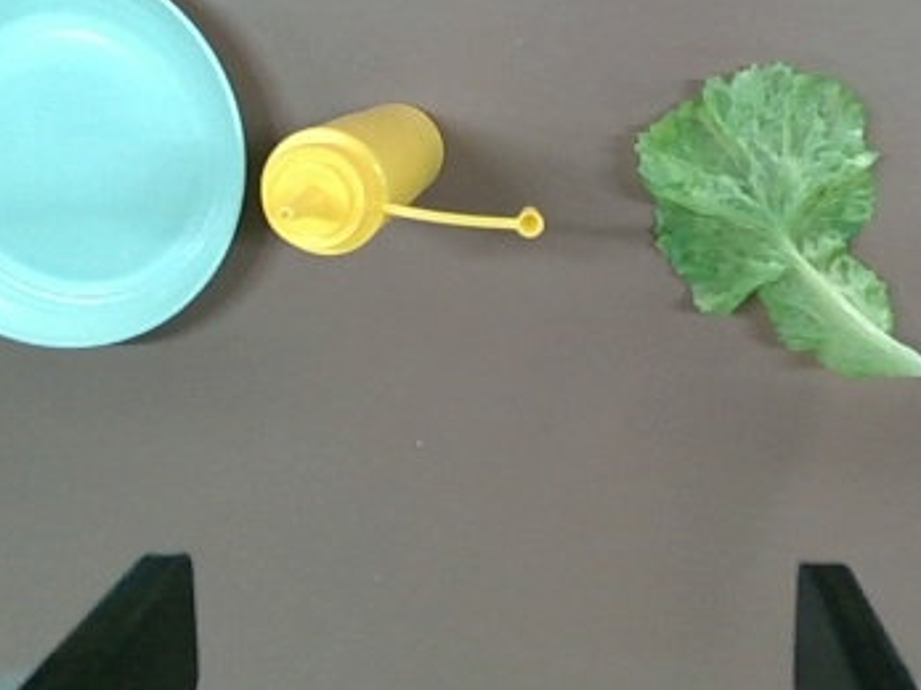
Q: In the picture, if the yellow squeeze bottle at pixel (x=349, y=173) slid a little to the left, would the sideways gap between the yellow squeeze bottle at pixel (x=349, y=173) and the green lettuce leaf widen?
A: yes
Q: If I want to set a napkin beside the green lettuce leaf on the side away from the yellow squeeze bottle at pixel (x=349, y=173), which side of the green lettuce leaf is that in the image, right or left?
A: right
